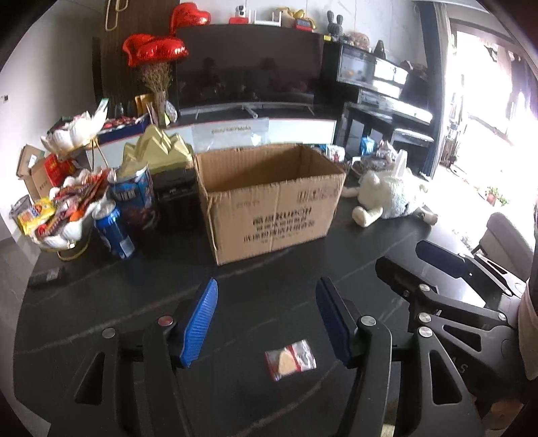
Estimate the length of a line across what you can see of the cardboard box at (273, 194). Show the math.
Real size ≈ 20.6 cm
Opposite edges: (261, 146), (287, 246)
Apparent size = √((287 − 261)² + (246 − 146)²) = 103 px
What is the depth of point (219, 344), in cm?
25.5
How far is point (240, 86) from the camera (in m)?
1.32
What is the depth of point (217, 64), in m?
1.14
